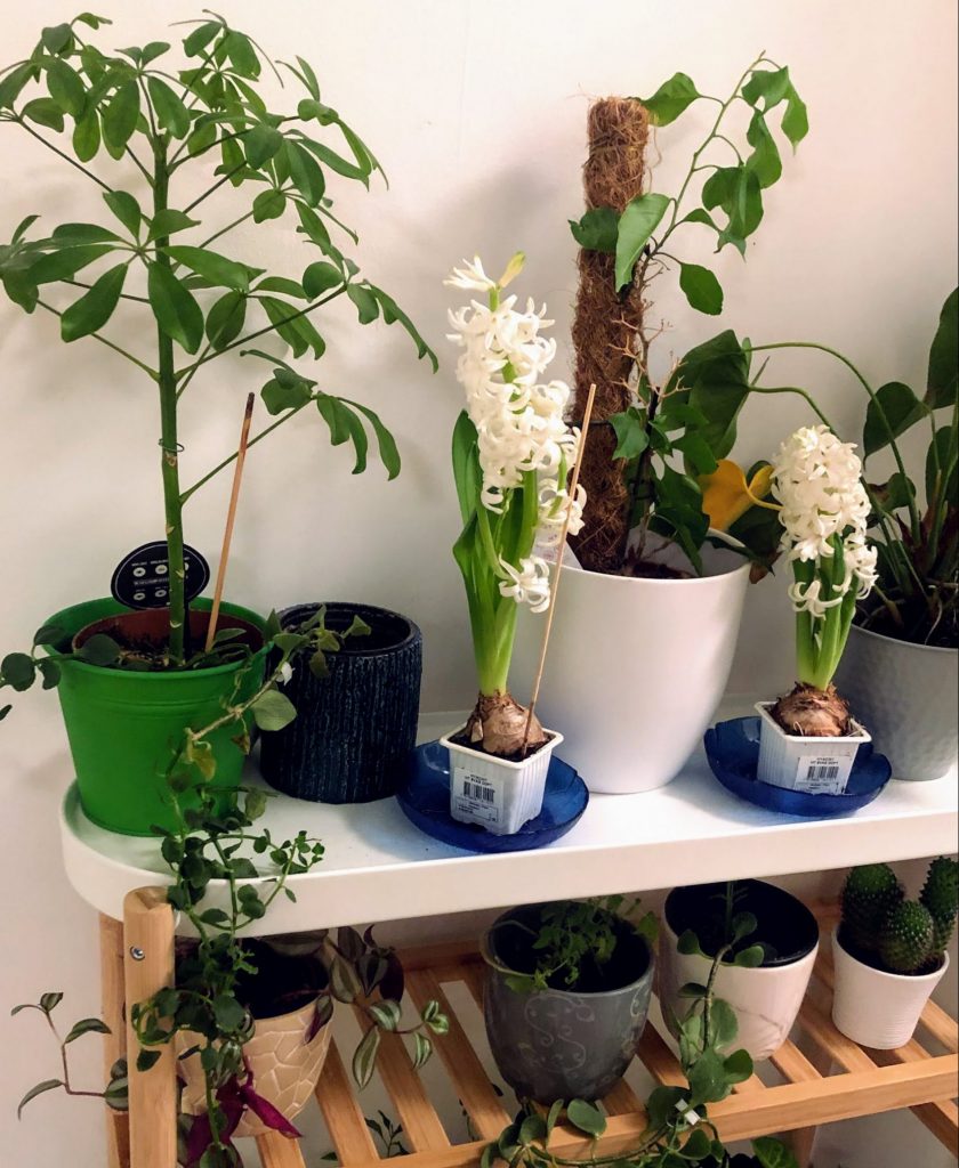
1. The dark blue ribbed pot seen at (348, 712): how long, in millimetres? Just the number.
144
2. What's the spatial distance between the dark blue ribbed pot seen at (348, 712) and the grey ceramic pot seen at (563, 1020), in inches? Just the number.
11.5
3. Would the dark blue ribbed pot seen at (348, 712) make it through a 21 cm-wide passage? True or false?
True
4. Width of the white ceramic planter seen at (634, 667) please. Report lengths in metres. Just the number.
0.190
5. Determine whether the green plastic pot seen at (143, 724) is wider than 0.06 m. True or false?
True
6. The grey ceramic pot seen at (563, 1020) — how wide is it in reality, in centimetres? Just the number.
13.6
